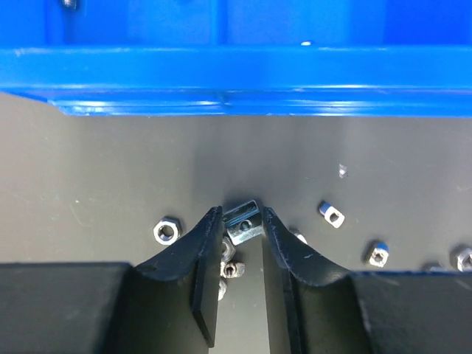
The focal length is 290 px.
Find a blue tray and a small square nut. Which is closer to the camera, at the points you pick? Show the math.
Blue tray: at (105, 57), depth ≈ 6.9 cm
Small square nut: at (379, 254), depth ≈ 15.9 cm
Depths: 6.9 < 15.9
Closer to the camera: blue tray
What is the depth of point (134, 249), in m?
0.16
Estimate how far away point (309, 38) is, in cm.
14.6
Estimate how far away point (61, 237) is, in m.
0.16
